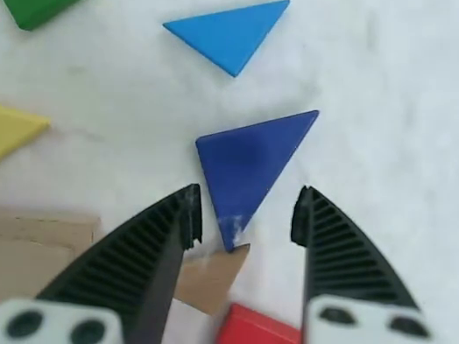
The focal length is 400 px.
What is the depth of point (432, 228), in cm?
16.5
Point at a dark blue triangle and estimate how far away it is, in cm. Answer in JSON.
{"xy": [252, 156], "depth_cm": 17.1}
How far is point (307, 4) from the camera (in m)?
0.157
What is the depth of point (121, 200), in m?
0.185
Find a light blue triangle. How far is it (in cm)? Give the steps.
Location: (229, 34)
Edge pixels: (226, 11), (238, 74)
Span in pixels = √((238 − 226)² + (74 − 11)²) = 64 px
Real span ≈ 2.6 cm
Distance from the camera = focal length × real span / span in pixels = 400 × 2.6 / 64 = 16.2 cm
